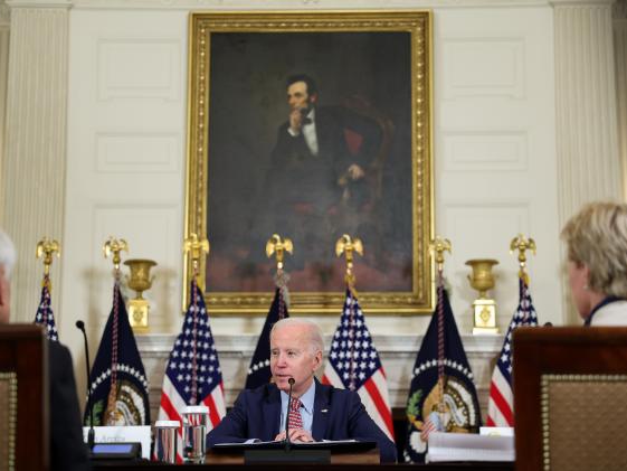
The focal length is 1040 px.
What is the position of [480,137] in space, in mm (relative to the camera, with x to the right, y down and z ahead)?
(1173, -693, 7351)

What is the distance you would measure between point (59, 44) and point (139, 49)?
58 centimetres

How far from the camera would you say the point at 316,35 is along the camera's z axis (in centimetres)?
748

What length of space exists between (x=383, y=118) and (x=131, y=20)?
1.98 meters

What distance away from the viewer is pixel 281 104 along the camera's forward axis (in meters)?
7.39

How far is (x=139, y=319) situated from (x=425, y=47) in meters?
2.76

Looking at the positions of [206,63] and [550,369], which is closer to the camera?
[550,369]

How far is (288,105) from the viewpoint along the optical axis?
7.39 meters

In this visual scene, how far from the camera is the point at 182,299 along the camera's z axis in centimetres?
714

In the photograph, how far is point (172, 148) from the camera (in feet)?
24.2

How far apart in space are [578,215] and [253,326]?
4510mm

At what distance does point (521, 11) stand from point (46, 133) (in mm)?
3514

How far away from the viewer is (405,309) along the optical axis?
7.10 meters

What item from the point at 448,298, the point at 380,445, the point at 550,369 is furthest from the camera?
the point at 448,298

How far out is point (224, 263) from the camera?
718 cm

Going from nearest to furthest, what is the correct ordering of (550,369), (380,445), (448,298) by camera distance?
(550,369), (380,445), (448,298)

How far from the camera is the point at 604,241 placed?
269 centimetres

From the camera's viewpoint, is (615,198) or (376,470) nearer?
(376,470)

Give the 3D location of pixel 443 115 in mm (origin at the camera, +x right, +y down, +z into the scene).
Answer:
(915, -844, 7360)

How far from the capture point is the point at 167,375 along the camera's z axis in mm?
6601

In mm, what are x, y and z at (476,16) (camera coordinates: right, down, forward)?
(1176, -1580, 7523)

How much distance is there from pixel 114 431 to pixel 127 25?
14.4 ft

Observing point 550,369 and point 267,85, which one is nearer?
point 550,369
